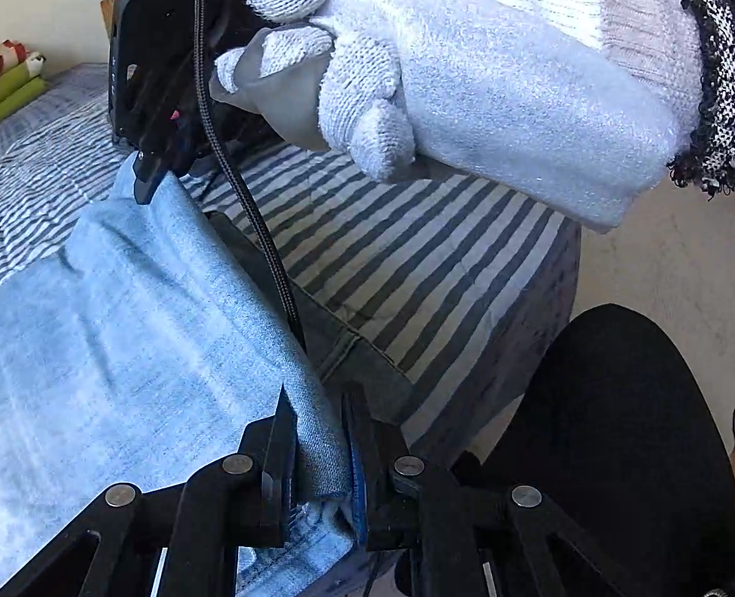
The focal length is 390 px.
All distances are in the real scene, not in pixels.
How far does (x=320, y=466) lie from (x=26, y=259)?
1.070 ft

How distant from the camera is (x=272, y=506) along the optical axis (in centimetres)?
6.2

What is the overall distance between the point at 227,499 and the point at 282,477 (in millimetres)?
13

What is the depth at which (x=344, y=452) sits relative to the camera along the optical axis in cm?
8.6

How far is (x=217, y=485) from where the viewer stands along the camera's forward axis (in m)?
0.062

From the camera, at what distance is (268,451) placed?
0.077 meters

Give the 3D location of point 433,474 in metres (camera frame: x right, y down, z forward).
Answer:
(0.014, 0.035, 0.071)

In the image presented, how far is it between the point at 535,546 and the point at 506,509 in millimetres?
11

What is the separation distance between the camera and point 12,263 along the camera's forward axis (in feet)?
0.746

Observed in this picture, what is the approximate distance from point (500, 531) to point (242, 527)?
4.7cm

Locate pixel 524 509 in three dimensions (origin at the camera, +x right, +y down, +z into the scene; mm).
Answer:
(30, 39, 59)

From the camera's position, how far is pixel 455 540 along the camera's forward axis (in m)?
0.052

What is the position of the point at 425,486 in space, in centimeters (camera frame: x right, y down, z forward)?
(1.2, 3.6, 6.6)

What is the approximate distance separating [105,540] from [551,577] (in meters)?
0.073

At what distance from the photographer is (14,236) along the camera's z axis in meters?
0.256

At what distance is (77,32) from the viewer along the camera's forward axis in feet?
3.464

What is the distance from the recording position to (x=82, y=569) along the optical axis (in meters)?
0.039
